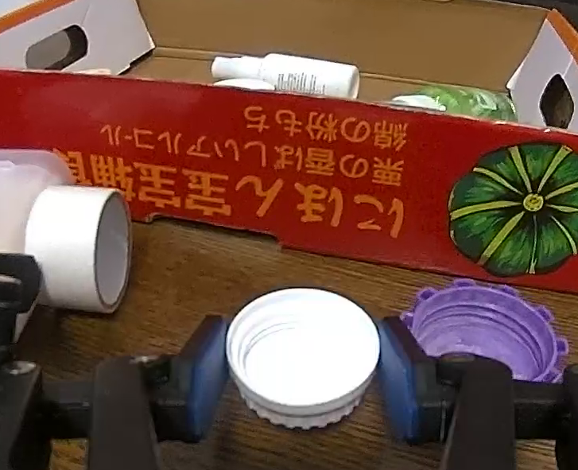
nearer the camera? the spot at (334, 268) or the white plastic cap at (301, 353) The white plastic cap at (301, 353).
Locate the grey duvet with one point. Not in view.
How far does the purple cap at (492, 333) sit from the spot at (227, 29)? 33.8 cm.
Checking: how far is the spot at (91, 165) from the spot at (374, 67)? 24.8 cm.
